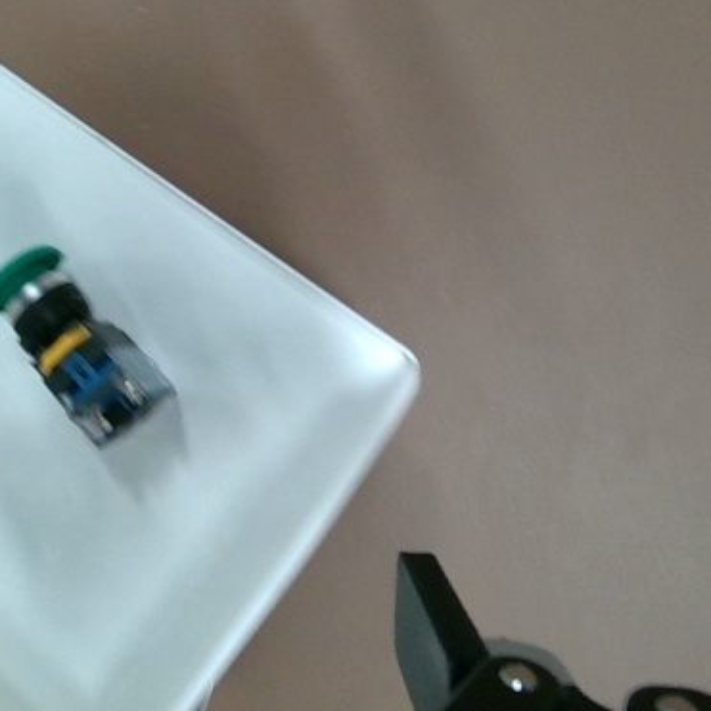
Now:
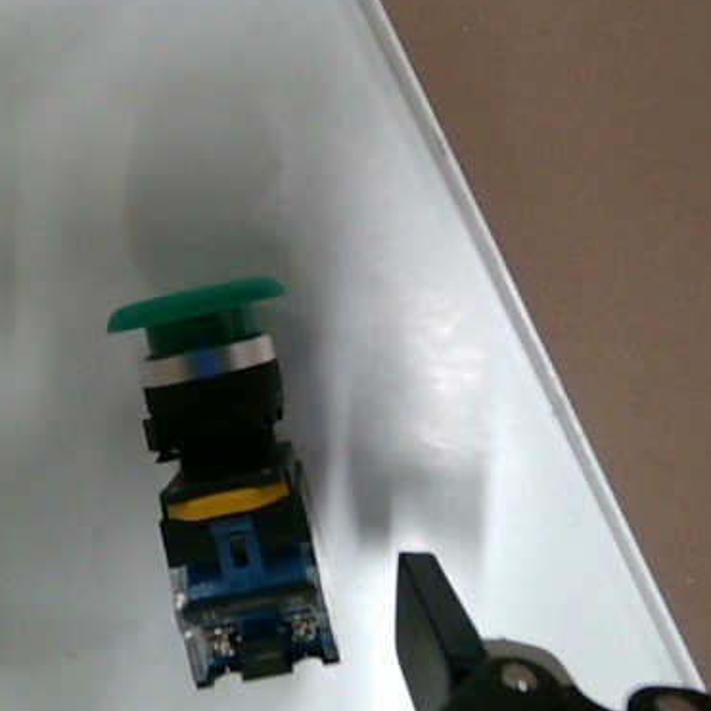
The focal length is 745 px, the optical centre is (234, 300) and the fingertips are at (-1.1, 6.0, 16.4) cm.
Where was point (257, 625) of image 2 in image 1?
[110, 404]
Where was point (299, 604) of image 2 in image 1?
[121, 381]
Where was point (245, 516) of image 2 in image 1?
[74, 352]
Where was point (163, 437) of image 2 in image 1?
[30, 343]
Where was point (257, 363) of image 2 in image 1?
[59, 285]
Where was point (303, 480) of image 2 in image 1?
[112, 330]
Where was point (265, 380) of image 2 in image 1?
[65, 291]
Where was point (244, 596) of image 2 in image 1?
[95, 392]
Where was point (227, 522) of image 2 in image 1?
[67, 360]
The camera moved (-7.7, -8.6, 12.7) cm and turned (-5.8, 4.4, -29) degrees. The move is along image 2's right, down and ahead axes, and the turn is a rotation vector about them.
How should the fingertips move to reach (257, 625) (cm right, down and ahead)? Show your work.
Same point in image 1: (110, 404)
Lens distortion: small
Without the rotation = (110, 404) rotated by (5.8, -4.4, 29) degrees = (37, 244)
Disparity in y = 244 − 625 = -381 px
Pixels from centre = 244 − 300 = -56 px
Depth = (focal length × move down − pixels from centre × move ahead) ÷ disparity = (745 × (-8.6) − (-56) × 12.7) ÷ (-381) = (-6407 − (-711.2)) ÷ (-381) = -5695.8 ÷ (-381) = 14.9 cm
Right of the camera = (x − centre x) × depth ÷ focal length = (257 − 234) × 14.9 ÷ 745 = 0.5 cm
Down from the camera = (y − centre y) × depth ÷ focal length = (625 − 300) × 14.9 ÷ 745 = 6.5 cm
Offset = (right, down, depth) − fingertips = (0.5, 6.5, 14.9) − (-1.1, 6.0, 16.4) = (1.6, 0.5, -1.5) cm
Would closing now pinch that exact spot? yes
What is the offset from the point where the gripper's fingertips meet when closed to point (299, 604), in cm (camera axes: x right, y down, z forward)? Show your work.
Same point in image 1: (121, 381)
Lens distortion: small
Without the rotation = (121, 381) rotated by (5.8, -4.4, 29) degrees = (57, 229)
Disparity in y = 229 − 604 = -375 px
Pixels from centre = 229 − 300 = -71 px
Depth = (focal length × move down − pixels from centre × move ahead) ÷ disparity = (745 × (-8.6) − (-71) × 12.7) ÷ (-375) = (-6407 − (-901.7)) ÷ (-375) = -5505.3 ÷ (-375) = 14.7 cm
Right of the camera = (x − centre x) × depth ÷ focal length = (299 − 234) × 14.7 ÷ 745 = 1.3 cm
Down from the camera = (y − centre y) × depth ÷ focal length = (604 − 300) × 14.7 ÷ 745 = 6.0 cm
Offset = (right, down, depth) − fingertips = (1.3, 6.0, 14.7) − (-1.1, 6.0, 16.4) = (2.4, 0.0, -1.7) cm
Would closing now pinch that exact spot? maybe
